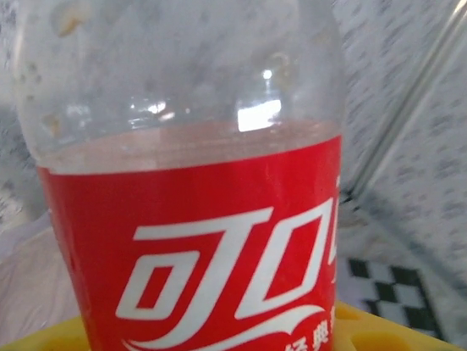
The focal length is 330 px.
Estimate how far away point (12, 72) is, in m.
0.263
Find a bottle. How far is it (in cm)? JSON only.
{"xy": [200, 175], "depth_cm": 4.6}
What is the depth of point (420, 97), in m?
0.641
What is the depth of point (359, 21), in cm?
44.7
